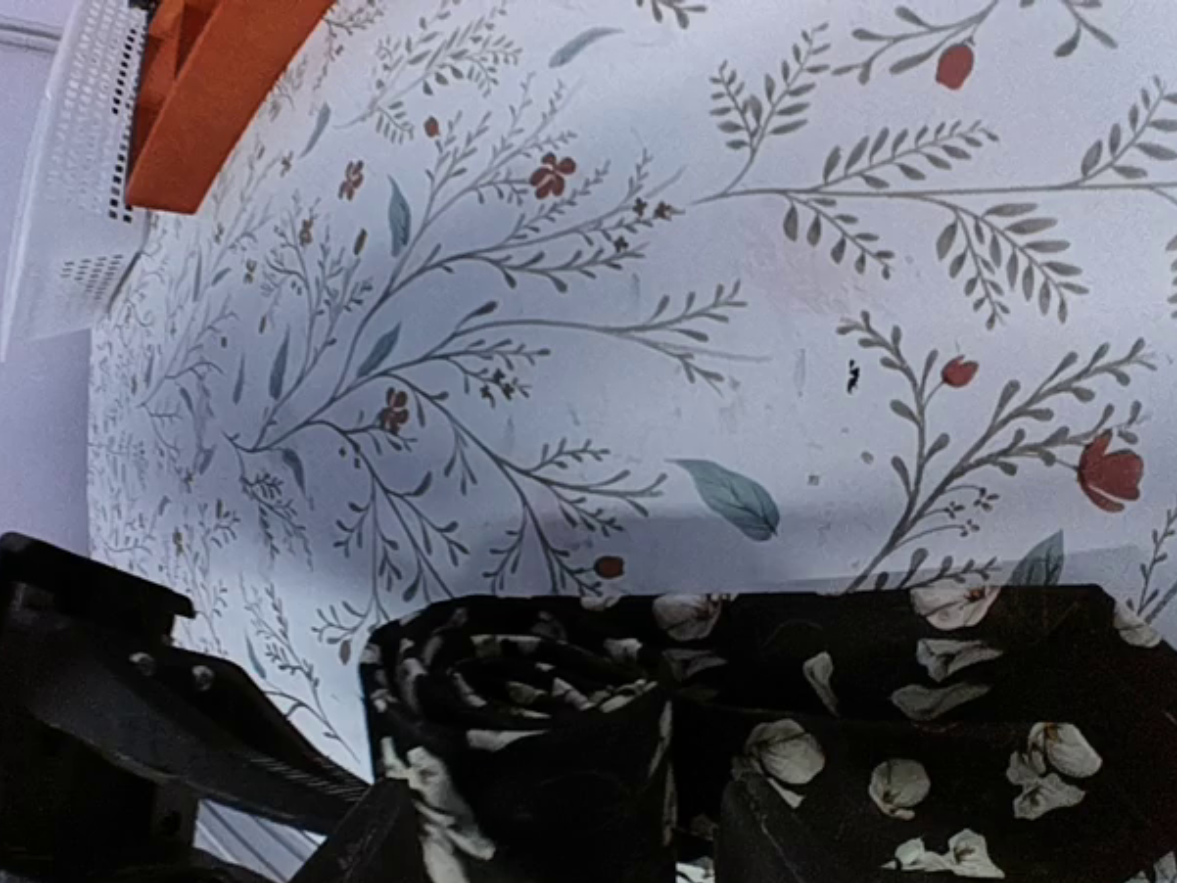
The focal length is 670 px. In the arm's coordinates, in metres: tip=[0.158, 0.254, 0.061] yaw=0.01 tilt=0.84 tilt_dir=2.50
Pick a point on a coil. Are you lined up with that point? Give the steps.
Coil: at (537, 723)
Spot straight below the gripper: (603, 788)
Offset right in the picture ≈ -0.007 m
Offset up in the picture ≈ 0.012 m
Picture right, in the arm's axes = (cos(yaw), sin(yaw)) = (cos(0.01), sin(0.01)) = (1.000, 0.010)
Picture up, in the arm's axes = (-sin(yaw), cos(yaw)) = (-0.010, 1.000)
Move = offset right · picture right + offset up · picture up = -0.007 · (1.000, 0.010) + 0.012 · (-0.010, 1.000) = (-0.007, 0.012) m
Goal = tip + move = (0.158, 0.254) + (-0.007, 0.012) = (0.151, 0.266) m
Distance to move = √((-0.007)² + 0.012²) = 0.014 m
Lined up (within 0.02 m)? 0.014 < 0.02, so yes
